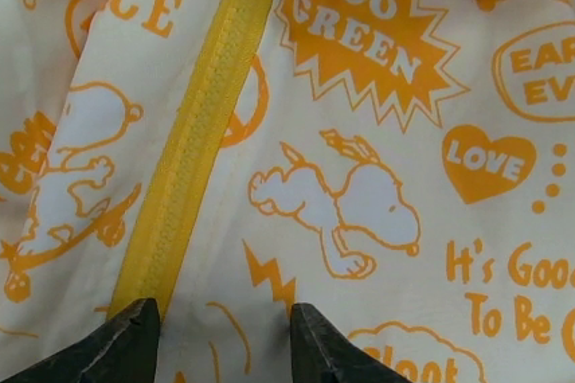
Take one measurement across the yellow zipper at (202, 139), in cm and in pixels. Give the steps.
True size ~ 1.3 cm
Edge pixels: (172, 129), (219, 146)
Size in pixels = sqrt((219 - 172)**2 + (146 - 129)**2) = 50 px
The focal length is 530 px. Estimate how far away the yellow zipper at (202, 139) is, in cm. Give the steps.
Depth = focal length * true size / size in pixels = 530 * 1.3 / 50 = 13.8 cm
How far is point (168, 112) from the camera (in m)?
0.136
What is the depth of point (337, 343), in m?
0.110
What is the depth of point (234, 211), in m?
0.141
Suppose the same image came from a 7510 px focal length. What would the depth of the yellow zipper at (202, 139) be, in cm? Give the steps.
Depth = focal length * true size / size in pixels = 7510 * 1.3 / 50 = 195.3 cm
